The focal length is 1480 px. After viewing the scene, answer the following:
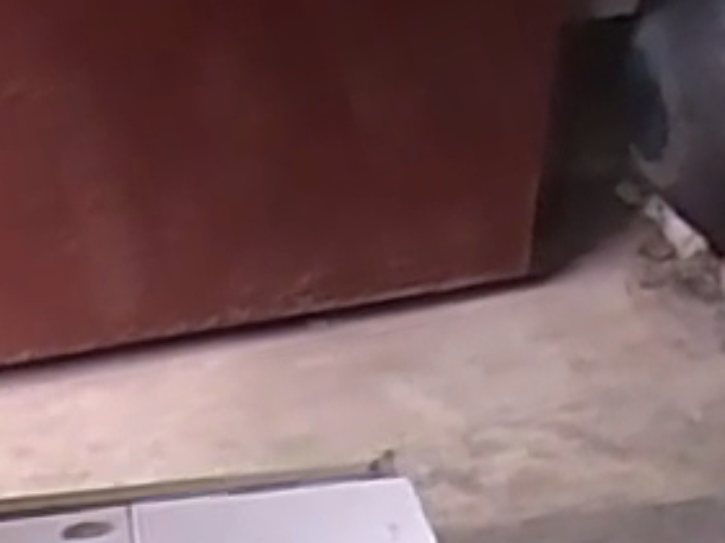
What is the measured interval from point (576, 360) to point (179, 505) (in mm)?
1547

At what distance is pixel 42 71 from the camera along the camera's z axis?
1778 millimetres

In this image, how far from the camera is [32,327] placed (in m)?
1.977

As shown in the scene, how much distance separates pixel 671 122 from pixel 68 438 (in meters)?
0.896

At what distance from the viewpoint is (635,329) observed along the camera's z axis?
221.4 centimetres

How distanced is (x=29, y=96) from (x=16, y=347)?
38.4 cm

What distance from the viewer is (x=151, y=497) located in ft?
2.112

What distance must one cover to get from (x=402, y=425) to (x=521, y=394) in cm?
17.5

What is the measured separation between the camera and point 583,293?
7.439 feet

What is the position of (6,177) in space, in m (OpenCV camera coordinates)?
(-0.448, -0.119, 1.828)

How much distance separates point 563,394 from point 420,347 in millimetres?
205

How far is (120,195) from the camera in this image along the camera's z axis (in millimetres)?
1925

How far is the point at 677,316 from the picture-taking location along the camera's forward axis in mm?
2240

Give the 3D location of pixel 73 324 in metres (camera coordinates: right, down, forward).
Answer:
(-0.398, 0.074, 2.018)

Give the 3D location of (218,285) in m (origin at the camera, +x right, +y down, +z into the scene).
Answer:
(-0.208, 0.021, 2.133)

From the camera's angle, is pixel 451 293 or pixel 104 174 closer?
pixel 104 174

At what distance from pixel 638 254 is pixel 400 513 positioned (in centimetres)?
175.5

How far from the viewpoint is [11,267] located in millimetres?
1904

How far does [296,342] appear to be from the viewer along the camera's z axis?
210.6cm
